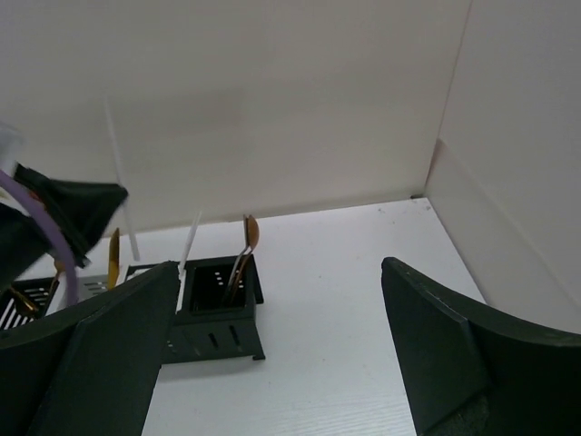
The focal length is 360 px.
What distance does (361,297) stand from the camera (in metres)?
0.615

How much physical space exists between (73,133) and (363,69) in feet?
1.609

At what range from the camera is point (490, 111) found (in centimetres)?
52.9

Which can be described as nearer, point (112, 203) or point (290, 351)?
point (112, 203)

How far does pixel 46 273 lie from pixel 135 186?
0.819ft

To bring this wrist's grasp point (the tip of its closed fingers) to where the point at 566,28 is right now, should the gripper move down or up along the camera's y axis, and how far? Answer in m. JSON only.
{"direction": "up", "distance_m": 0.227}

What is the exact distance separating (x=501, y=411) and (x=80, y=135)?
0.685 meters

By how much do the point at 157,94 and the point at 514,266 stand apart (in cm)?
60.6

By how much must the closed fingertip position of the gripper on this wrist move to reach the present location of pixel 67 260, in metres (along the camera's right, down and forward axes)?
(-0.176, 0.013, 0.137)

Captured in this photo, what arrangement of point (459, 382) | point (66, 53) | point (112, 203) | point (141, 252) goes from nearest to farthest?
point (459, 382) → point (112, 203) → point (66, 53) → point (141, 252)

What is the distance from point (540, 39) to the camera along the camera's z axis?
0.419 meters

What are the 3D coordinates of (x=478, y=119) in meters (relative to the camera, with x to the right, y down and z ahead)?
(0.293, -0.159, 0.559)

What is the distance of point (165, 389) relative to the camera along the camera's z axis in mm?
527

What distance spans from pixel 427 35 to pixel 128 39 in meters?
0.449

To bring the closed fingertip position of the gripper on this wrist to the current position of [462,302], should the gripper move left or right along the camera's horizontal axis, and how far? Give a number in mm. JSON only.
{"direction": "right", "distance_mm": 50}

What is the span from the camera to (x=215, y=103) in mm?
589

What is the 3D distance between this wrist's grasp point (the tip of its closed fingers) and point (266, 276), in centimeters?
52.0

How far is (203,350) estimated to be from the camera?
0.512 meters

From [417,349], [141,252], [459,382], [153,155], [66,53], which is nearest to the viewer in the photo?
[459,382]

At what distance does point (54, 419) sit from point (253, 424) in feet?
1.569

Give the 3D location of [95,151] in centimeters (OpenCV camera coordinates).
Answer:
(-34.3, -12.1, 62.0)

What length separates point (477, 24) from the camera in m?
0.524

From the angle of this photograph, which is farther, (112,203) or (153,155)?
(153,155)

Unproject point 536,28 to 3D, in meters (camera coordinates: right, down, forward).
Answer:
(0.291, -0.229, 0.424)

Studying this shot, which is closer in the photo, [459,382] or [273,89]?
[459,382]

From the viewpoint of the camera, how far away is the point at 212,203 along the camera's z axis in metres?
0.739

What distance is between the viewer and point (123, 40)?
505mm
